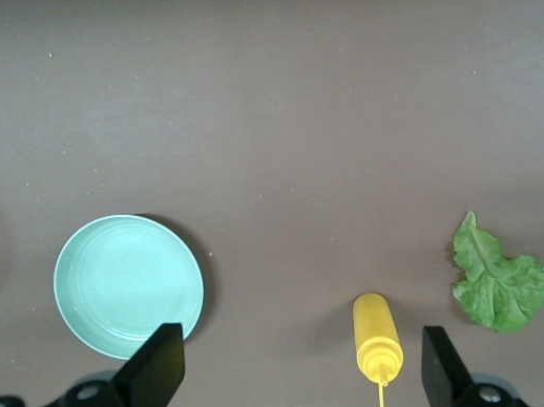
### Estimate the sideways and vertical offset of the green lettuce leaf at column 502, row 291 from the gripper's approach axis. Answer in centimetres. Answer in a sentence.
To center the green lettuce leaf at column 502, row 291 on the tool axis, the gripper moves 23.7 cm right and 12.0 cm down.

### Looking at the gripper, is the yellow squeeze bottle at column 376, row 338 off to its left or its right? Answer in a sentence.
To line up with the yellow squeeze bottle at column 376, row 338, the gripper must shift right.

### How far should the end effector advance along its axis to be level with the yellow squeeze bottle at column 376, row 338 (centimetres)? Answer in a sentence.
The gripper's remaining advance to be level with the yellow squeeze bottle at column 376, row 338 is 24.1 cm.

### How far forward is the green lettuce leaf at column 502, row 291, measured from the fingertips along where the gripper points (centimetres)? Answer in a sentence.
The along-axis distance from the fingertips to the green lettuce leaf at column 502, row 291 works out to 35.6 cm.

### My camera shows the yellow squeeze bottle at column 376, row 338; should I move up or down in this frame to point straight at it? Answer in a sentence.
In the camera picture, the vertical way to aim at the yellow squeeze bottle at column 376, row 338 is down.

